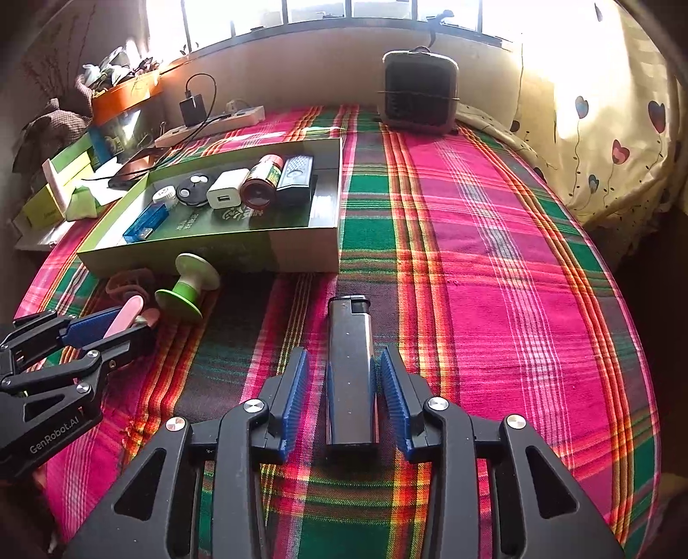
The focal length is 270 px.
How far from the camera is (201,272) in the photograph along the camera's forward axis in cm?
13.9

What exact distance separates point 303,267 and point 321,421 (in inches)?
3.51

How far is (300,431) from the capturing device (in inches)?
4.12

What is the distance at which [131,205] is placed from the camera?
215mm

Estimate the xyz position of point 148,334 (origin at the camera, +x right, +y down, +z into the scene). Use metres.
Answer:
(-0.116, 0.028, 0.127)

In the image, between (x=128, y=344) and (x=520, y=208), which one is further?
(x=520, y=208)

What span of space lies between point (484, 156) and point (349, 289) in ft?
0.976

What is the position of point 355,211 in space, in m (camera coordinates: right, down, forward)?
(0.011, -0.060, 0.203)

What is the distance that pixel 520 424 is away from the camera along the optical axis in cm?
6.0

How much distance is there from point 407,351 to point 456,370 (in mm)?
27

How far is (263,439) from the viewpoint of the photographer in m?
0.066

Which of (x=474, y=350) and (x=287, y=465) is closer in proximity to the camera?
(x=287, y=465)

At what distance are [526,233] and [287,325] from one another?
0.674 feet

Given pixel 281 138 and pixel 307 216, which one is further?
pixel 281 138

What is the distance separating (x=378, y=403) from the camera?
112 millimetres

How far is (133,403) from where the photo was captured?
0.352 ft

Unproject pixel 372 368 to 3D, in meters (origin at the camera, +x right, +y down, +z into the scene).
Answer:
(0.013, 0.036, 0.113)

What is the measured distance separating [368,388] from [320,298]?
0.063 metres

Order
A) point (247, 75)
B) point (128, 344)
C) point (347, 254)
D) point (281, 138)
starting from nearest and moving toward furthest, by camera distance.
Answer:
point (128, 344) < point (347, 254) < point (281, 138) < point (247, 75)

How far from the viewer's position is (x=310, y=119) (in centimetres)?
40.1

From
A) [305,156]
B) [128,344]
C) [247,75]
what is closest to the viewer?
[128,344]

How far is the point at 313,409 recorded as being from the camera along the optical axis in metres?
0.112

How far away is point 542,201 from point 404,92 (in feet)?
0.777
